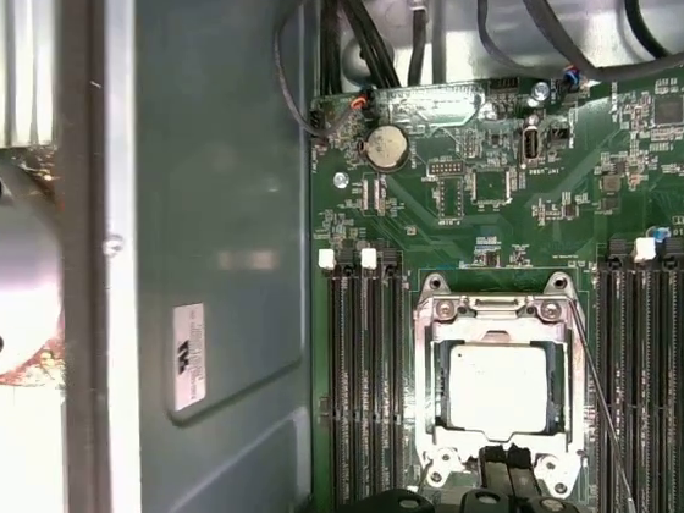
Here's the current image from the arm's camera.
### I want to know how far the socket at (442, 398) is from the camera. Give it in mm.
228 millimetres.

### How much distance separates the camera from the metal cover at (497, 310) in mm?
220 millimetres.

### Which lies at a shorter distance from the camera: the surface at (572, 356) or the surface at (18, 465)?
The surface at (572, 356).

